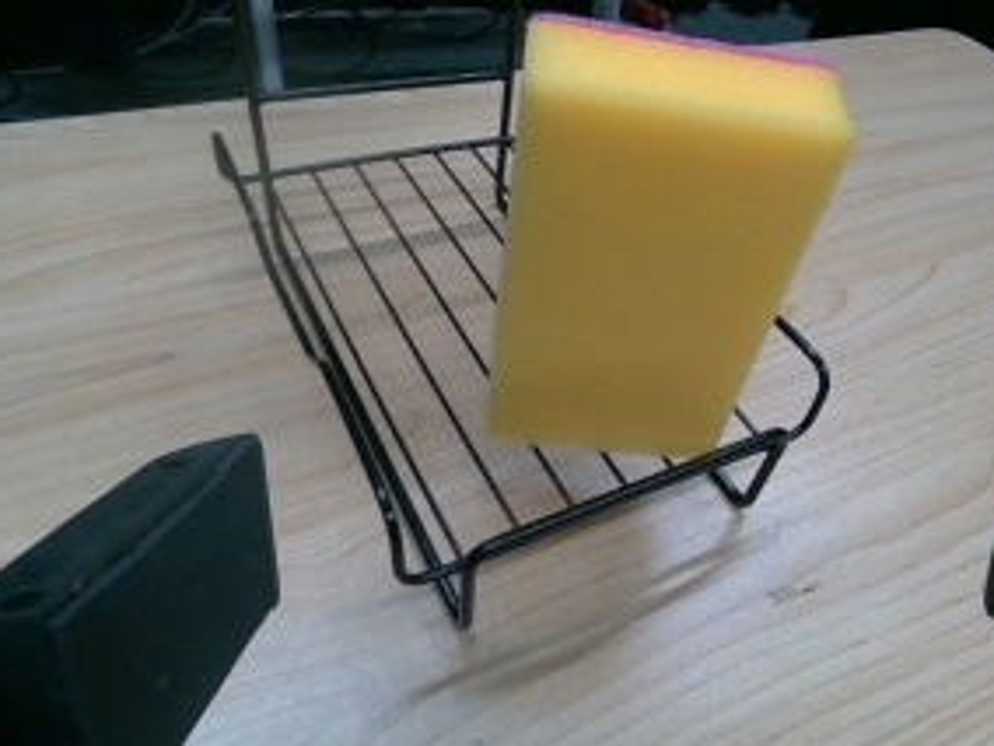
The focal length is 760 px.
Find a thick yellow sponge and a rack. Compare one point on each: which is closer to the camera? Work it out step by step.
Thick yellow sponge: at (684, 134), depth ~ 15.3 cm
Rack: at (379, 225), depth ~ 34.2 cm
Compare the depths: 15.3 < 34.2
Closer to the camera: thick yellow sponge
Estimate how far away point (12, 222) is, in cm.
31.1
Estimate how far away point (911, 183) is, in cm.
43.4
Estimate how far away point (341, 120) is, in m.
0.39
